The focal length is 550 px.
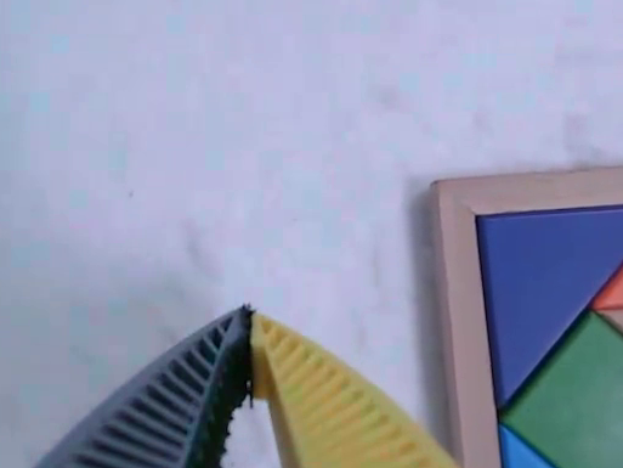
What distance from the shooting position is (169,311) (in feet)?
0.487

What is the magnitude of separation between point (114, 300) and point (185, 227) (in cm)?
2.8

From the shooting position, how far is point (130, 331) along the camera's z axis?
0.148 m

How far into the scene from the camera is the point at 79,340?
0.148 meters

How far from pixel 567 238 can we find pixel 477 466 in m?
0.061

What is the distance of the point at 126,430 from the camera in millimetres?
87

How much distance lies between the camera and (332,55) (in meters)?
0.154

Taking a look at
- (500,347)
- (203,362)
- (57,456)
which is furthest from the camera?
(500,347)

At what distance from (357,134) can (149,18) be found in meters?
0.068

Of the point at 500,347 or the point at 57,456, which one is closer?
the point at 57,456

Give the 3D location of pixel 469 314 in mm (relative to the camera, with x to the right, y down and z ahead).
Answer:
(40, 20, 142)

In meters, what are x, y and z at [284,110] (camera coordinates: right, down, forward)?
(-0.007, -0.035, 0.153)

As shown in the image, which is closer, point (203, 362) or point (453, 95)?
point (203, 362)

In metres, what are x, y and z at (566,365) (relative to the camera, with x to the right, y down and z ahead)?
(0.063, 0.032, 0.140)

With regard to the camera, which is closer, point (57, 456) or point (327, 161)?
point (57, 456)

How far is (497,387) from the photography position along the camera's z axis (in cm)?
14.0

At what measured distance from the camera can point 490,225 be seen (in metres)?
0.143

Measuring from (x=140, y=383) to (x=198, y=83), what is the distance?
0.290 feet

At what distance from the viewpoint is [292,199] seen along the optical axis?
15.1cm

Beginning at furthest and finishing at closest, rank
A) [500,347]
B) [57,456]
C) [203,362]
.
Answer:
[500,347]
[203,362]
[57,456]

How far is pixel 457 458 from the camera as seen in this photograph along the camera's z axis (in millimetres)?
142

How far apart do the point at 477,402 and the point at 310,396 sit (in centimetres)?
6.0

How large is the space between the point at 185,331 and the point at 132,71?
0.075 meters
